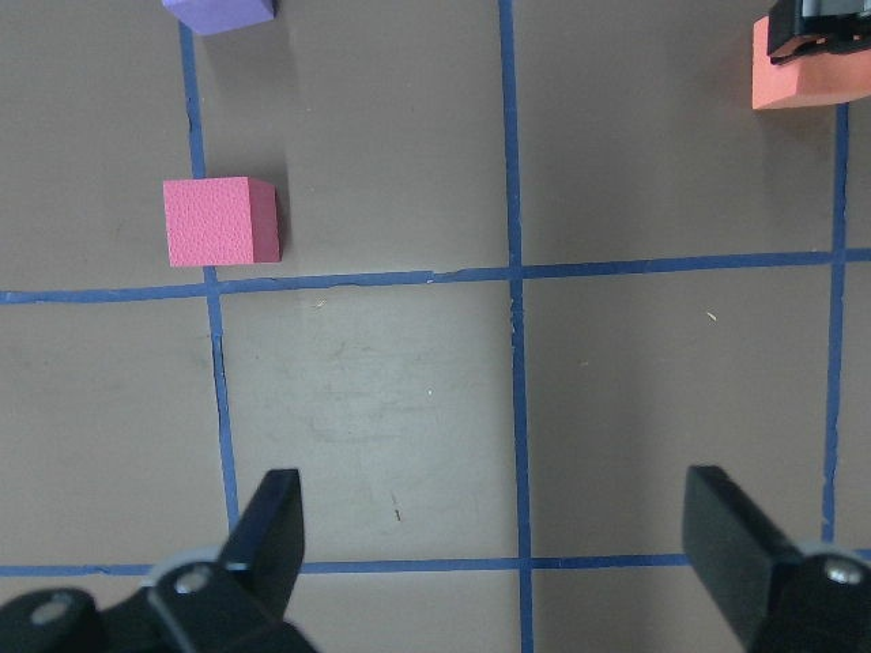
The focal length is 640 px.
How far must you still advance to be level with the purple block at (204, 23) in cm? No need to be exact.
34cm
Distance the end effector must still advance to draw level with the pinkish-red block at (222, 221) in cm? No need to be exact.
29cm
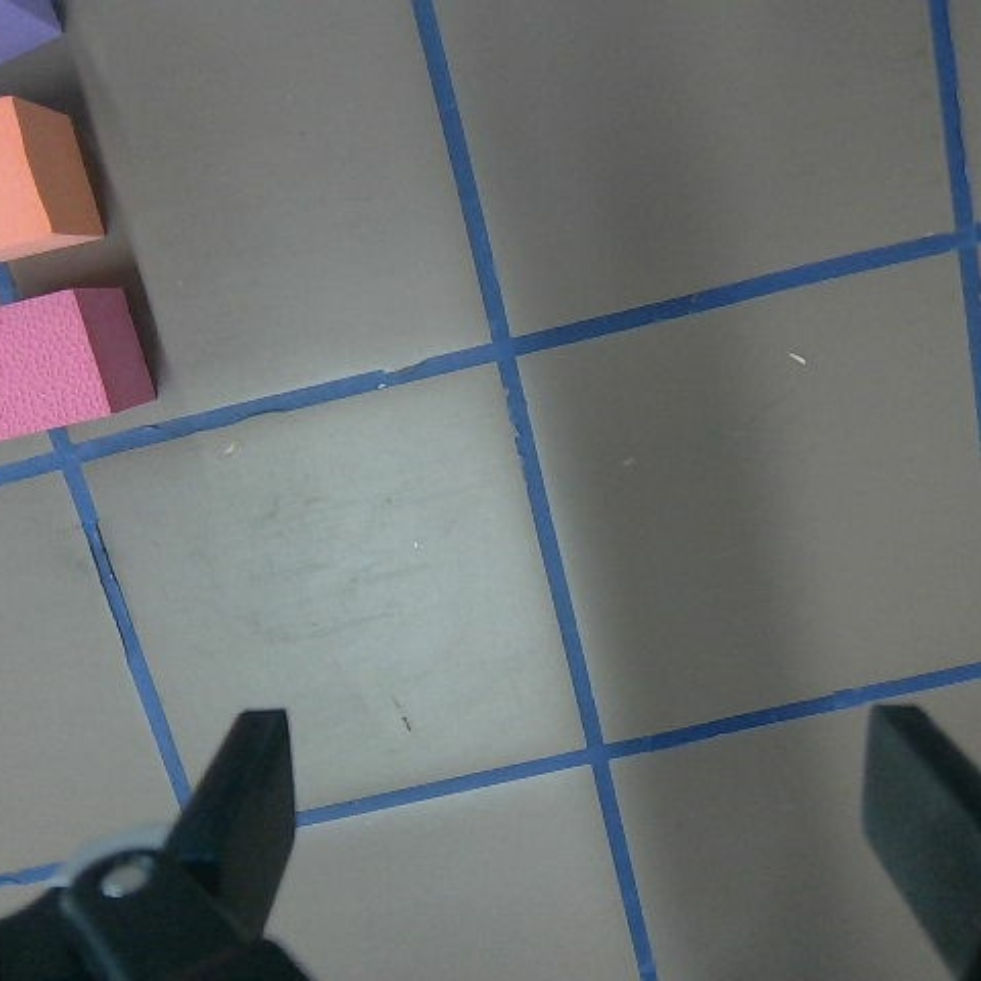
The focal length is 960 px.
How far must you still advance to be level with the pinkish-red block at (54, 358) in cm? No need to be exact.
29cm
